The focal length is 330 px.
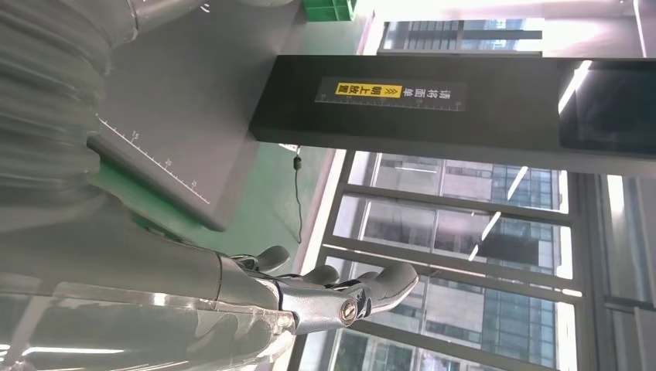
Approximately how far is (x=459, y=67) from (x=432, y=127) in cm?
9.3

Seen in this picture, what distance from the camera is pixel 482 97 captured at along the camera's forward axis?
0.377 metres

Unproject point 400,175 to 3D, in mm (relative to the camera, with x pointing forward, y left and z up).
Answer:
(2848, -628, 122)

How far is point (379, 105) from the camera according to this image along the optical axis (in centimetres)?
40.7

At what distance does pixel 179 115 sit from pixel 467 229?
8.212 ft

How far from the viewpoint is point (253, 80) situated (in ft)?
1.424

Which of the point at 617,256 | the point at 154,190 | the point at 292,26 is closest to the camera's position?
the point at 154,190

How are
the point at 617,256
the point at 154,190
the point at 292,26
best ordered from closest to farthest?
1. the point at 154,190
2. the point at 292,26
3. the point at 617,256

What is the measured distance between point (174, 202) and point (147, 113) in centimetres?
9.7

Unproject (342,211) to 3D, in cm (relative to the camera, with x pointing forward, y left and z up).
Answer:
(282.6, -13.1, -18.0)

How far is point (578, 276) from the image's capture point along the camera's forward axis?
2.117 metres

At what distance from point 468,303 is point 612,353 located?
0.771 meters

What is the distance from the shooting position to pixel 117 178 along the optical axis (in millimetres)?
288

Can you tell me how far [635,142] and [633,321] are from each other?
224.5 cm

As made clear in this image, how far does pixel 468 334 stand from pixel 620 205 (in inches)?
50.81

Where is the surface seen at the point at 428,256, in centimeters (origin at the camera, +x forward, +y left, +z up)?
(246.1, -75.6, -49.0)

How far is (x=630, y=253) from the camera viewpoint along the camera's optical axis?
1.990m

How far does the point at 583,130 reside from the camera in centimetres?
33.3

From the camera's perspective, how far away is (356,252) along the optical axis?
2.641 meters

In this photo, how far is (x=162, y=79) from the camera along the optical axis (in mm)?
295

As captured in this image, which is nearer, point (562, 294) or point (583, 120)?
point (583, 120)

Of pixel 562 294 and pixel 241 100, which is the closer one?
pixel 241 100

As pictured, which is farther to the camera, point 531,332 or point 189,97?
point 531,332
